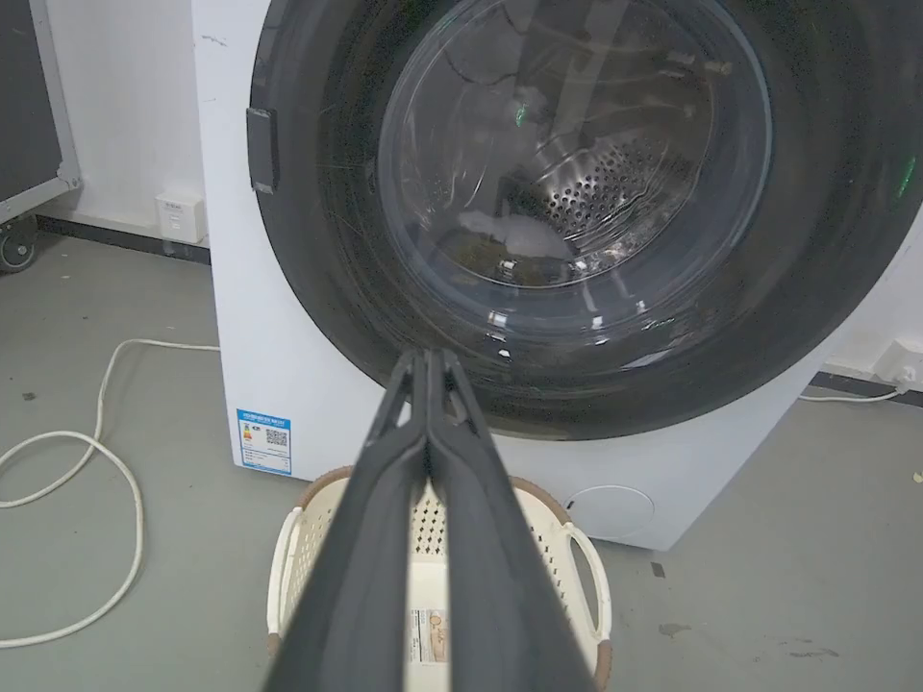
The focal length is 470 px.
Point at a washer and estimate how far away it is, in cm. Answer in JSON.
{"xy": [585, 190], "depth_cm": 41.8}
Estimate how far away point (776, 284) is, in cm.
36.2
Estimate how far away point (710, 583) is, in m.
0.641
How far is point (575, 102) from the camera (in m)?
0.375
